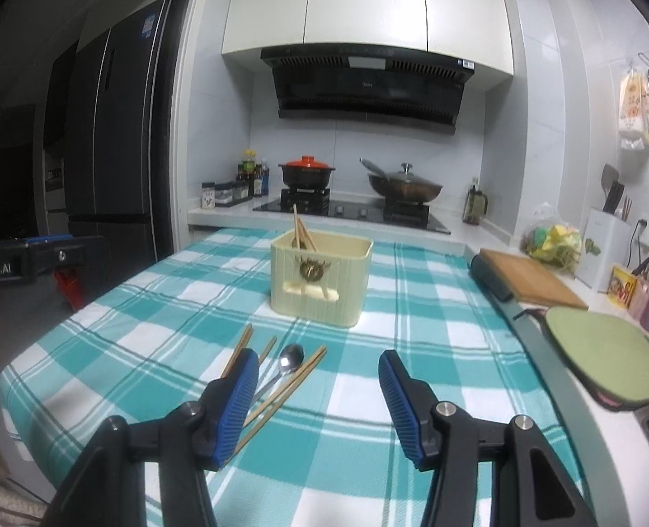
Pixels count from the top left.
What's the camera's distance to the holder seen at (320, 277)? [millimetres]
Maybe 432 millimetres.

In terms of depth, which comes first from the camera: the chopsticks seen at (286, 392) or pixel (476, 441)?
It looks like pixel (476, 441) is nearer.

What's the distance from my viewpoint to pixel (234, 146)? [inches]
49.5 inches, roughly.

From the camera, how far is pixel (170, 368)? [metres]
I'd say 0.317 metres.

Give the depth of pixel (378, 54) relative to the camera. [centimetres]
Pixel (378, 54) sits about 84.8 centimetres away.

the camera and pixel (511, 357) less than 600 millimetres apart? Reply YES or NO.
YES

